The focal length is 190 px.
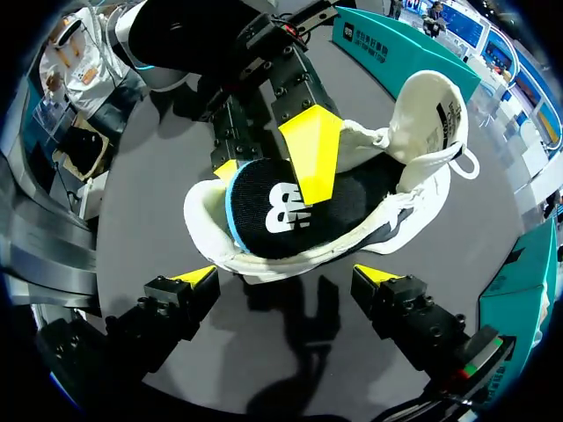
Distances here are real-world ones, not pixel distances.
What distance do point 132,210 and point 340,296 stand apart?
0.312 meters

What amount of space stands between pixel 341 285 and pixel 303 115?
17.0 centimetres

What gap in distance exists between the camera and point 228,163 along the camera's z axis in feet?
0.347

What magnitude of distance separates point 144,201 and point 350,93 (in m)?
0.401

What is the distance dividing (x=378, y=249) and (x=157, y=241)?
271mm

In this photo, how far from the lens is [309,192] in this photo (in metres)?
0.082

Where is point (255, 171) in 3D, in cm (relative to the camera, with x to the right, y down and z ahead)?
(-1.7, -1.8, 10.7)

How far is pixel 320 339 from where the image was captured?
6.11 inches

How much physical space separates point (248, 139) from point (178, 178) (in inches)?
7.07

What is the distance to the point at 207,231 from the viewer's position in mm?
86

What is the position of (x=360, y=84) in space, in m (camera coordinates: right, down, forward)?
(0.156, -0.247, 0.313)

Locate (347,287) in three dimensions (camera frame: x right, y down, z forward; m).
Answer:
(0.066, 0.091, 0.176)

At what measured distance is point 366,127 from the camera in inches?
10.33

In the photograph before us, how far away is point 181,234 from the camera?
0.204 meters

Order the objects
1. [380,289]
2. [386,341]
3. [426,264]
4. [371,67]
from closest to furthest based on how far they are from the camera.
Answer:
[380,289] < [386,341] < [426,264] < [371,67]

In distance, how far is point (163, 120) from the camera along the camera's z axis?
29.3 centimetres

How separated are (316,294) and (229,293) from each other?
9.3 centimetres

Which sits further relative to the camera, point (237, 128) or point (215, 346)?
point (215, 346)

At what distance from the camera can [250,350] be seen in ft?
0.496

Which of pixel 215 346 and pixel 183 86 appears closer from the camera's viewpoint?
pixel 215 346

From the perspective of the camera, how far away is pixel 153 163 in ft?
0.820

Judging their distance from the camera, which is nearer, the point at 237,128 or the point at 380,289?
the point at 380,289

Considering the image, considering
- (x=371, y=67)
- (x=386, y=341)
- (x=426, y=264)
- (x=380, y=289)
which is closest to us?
(x=380, y=289)
